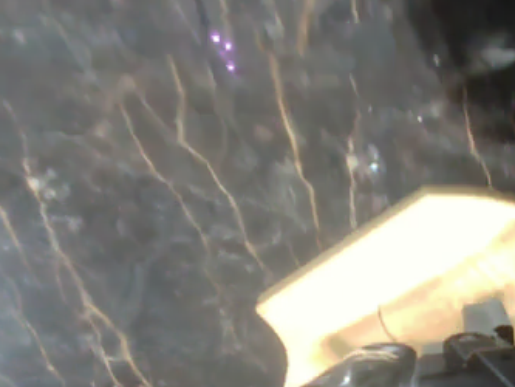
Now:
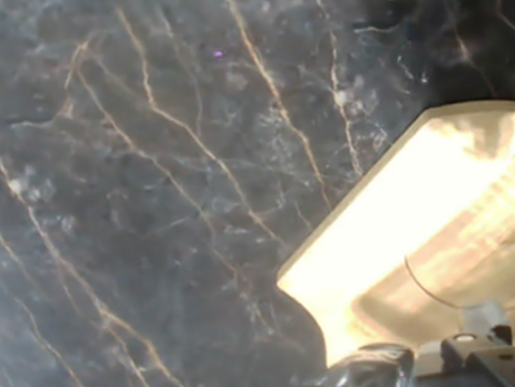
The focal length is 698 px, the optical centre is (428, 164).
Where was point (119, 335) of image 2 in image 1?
[97, 326]
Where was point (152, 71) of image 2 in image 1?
[188, 113]
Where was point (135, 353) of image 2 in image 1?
[108, 344]
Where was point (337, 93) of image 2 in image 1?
[350, 158]
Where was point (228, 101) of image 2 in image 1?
[250, 148]
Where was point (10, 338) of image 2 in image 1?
out of view
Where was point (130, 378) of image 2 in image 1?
[97, 364]
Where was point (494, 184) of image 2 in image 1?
[470, 258]
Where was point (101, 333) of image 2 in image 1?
[80, 321]
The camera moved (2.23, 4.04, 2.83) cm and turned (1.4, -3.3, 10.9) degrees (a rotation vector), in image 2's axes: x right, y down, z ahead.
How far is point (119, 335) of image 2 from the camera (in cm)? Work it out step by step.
Same point in image 1: (97, 326)
Lens distortion: small
Without the rotation = (97, 326) rotated by (-1.4, 3.3, -10.9) degrees = (180, 395)
Disparity in x = 180 − 119 = 61 px
Pixels from centre = 180 − 428 = -248 px
Depth = (focal length × move right − pixels from centre × move ahead) / disparity = (698 × 2.23 − (-248) × 2.83) / 61 = (1556.54 − (-701.84)) / 61 = 2258.38 / 61 = 37.0 cm
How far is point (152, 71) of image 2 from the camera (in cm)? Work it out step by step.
Same point in image 1: (188, 113)
Lens distortion: small
Without the rotation = (188, 113) rotated by (-1.4, 3.3, -10.9) degrees = (228, 172)
Disparity in y = 172 − 71 = 101 px
Pixels from centre = 172 − 164 = 8 px
Depth = (focal length × move down − pixels from centre × move ahead) / disparity = (698 × 4.04 − 8 × 2.83) / 101 = (2819.92 − 22.64) / 101 = 2797.28 / 101 = 27.7 cm
